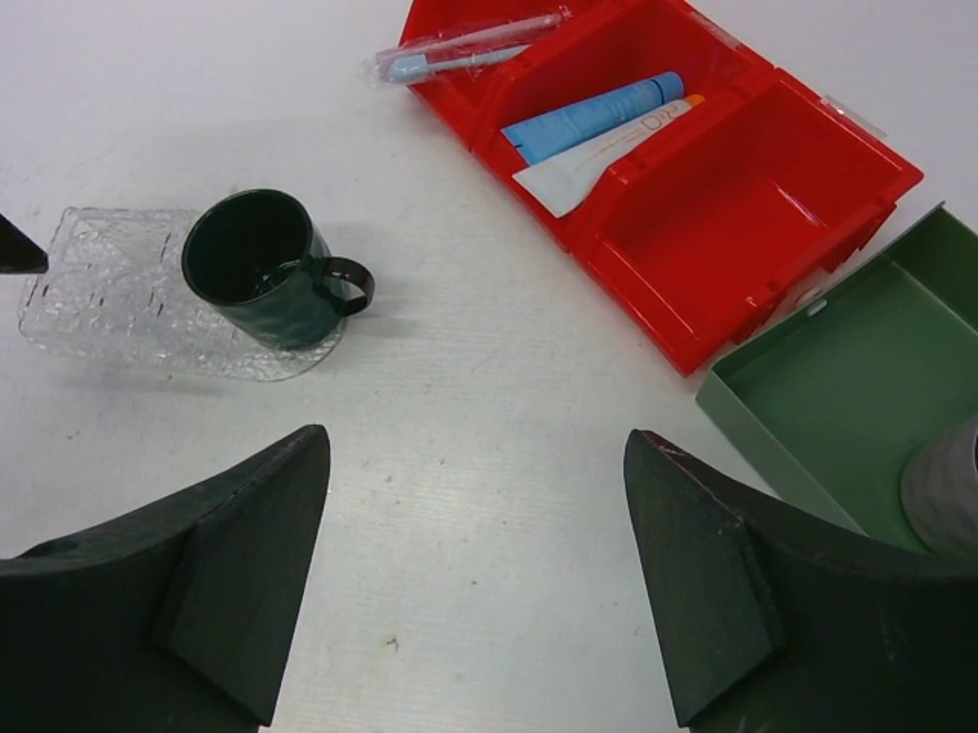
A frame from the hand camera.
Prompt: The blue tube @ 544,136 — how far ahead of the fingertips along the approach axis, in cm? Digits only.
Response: 33.0

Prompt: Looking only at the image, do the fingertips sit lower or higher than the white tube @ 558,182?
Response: Lower

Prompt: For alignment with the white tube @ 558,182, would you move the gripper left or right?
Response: right

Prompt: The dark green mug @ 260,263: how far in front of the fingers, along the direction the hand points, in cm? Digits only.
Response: 26.6

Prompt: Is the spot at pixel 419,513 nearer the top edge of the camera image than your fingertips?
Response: No

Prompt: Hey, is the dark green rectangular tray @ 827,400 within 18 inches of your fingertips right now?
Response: Yes

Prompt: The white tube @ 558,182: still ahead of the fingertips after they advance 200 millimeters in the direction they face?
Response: Yes

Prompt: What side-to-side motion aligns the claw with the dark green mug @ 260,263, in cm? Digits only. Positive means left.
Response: +16.6

